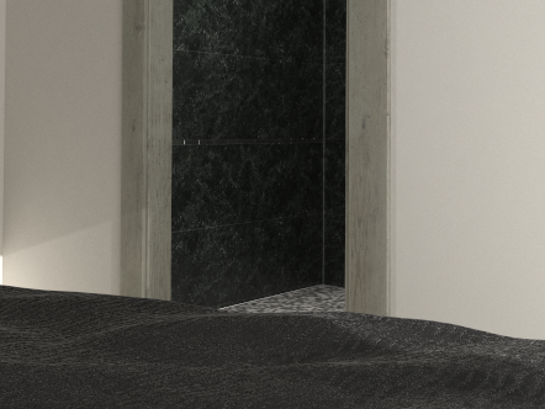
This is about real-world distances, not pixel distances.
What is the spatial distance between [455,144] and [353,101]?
45 cm

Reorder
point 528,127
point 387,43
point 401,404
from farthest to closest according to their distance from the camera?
point 387,43, point 528,127, point 401,404

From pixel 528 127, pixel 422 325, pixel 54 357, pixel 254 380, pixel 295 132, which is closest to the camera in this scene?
pixel 254 380

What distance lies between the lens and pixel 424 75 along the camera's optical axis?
375cm

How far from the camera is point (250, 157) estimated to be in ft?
23.8

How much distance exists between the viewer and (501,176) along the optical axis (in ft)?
11.9

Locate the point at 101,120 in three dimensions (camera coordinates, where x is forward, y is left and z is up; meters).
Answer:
(4.99, 0.76, 0.39)

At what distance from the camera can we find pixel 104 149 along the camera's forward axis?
196 inches

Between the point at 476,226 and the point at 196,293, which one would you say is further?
the point at 196,293

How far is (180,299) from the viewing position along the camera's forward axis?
265 inches

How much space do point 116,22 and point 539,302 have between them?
2.36 meters

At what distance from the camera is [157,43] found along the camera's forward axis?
476 cm

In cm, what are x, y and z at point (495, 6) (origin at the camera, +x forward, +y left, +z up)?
(359, -76, 67)

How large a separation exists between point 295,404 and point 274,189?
20.1 ft

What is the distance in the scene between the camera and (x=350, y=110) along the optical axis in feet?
13.0

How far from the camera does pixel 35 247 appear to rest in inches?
211

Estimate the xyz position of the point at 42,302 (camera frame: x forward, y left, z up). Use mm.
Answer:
(2294, 460, -194)

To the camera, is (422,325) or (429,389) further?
(422,325)

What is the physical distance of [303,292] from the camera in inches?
303

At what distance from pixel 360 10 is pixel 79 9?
1.69m

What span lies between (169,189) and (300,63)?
10.0ft

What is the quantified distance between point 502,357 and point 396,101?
2288 millimetres

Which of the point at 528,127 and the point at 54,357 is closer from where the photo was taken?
the point at 54,357
